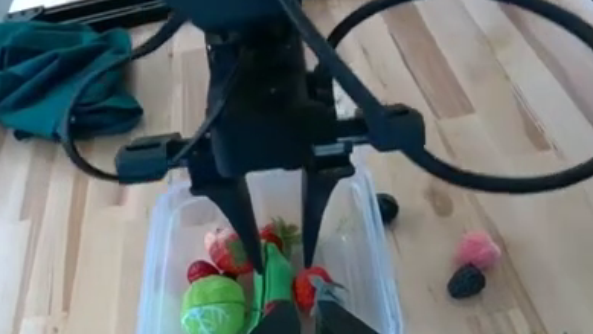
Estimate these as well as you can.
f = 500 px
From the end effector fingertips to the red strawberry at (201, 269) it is 31 cm.
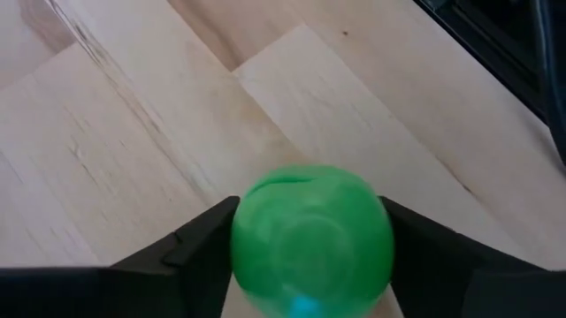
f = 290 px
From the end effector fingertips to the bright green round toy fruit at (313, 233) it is 4 cm.
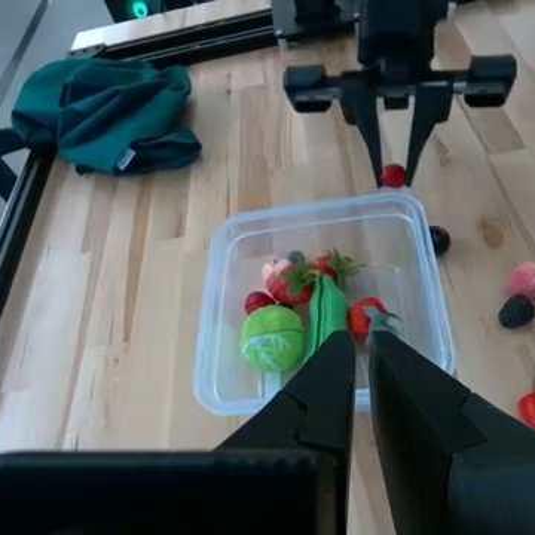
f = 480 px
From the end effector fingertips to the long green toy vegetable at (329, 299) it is 29 cm.
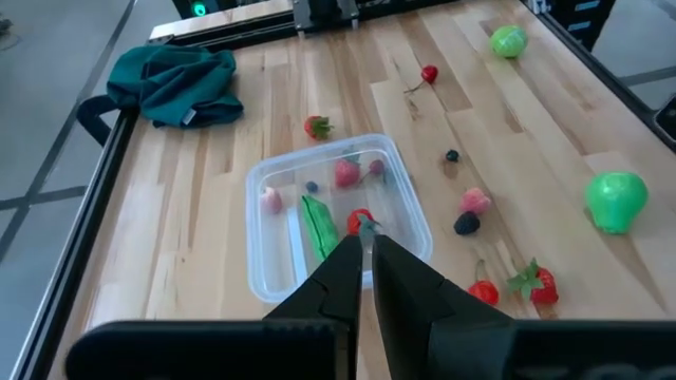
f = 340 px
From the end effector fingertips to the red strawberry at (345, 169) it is 35 cm.
